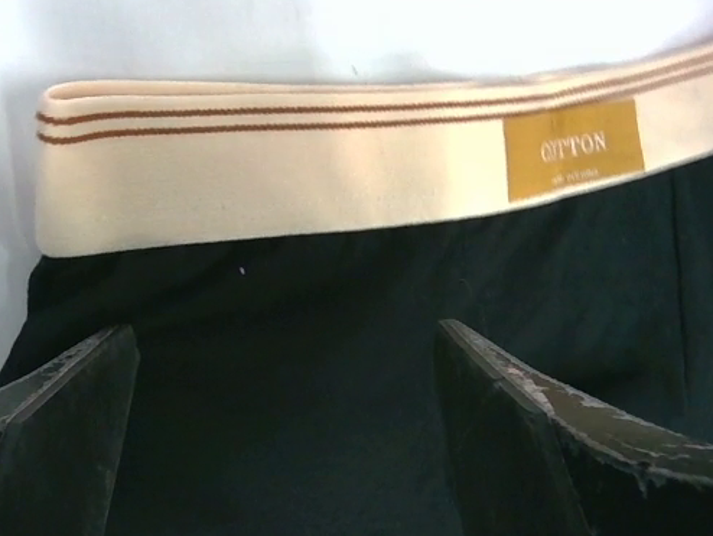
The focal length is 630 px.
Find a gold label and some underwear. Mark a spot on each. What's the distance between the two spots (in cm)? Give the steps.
Gold label: at (570, 146), depth ≈ 18.3 cm
Underwear: at (625, 213), depth ≈ 19.5 cm
Difference across the image ≈ 3.0 cm
Depth difference = 19.5 − 18.3 = 1.2 cm
Total distance = √(difference across the image² + depth difference²) = √(3.0² + 1.2²) = 3.2 cm
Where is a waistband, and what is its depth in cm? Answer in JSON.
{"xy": [184, 162], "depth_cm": 14.6}
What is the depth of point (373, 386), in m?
0.172
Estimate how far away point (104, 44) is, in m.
0.139
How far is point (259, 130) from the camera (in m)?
0.151
